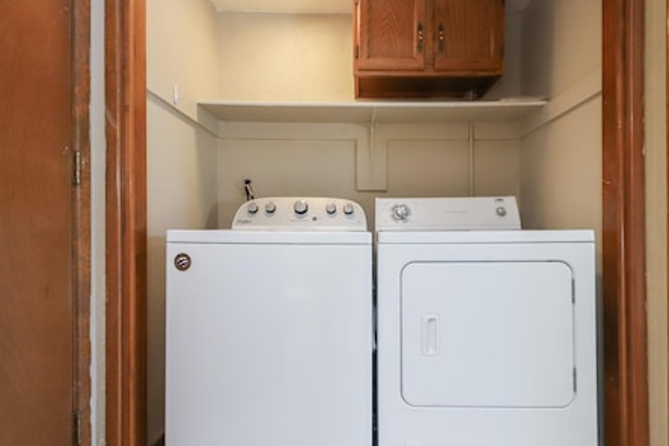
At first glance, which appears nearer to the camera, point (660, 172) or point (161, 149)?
point (660, 172)

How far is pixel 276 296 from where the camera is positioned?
1408 millimetres

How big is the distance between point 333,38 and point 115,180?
1.65m

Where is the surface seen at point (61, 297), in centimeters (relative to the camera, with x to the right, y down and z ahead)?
(-79, 22, 125)

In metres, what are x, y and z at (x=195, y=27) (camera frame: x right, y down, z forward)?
(-0.69, -0.98, 2.15)

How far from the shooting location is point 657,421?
1243mm

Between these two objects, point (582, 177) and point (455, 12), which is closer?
point (582, 177)

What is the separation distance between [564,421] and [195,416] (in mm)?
1250

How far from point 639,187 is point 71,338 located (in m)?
1.84

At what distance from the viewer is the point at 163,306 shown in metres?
1.81

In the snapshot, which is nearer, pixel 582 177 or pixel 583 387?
pixel 583 387

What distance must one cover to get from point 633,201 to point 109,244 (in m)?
1.70

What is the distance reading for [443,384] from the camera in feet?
4.53

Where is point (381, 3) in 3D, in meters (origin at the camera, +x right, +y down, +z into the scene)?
(0.24, -1.07, 2.03)

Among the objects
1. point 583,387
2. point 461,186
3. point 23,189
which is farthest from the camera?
point 461,186

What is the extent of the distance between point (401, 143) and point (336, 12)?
0.86 metres

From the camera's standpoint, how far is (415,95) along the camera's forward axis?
2.44m

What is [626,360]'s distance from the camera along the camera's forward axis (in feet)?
4.28

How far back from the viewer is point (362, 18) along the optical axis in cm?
203

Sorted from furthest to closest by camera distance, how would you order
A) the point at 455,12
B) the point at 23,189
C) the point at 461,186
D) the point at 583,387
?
the point at 461,186 → the point at 455,12 → the point at 583,387 → the point at 23,189

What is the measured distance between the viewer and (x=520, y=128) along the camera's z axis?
7.81 feet

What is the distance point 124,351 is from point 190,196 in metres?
0.88

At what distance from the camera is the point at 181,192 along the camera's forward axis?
6.39ft
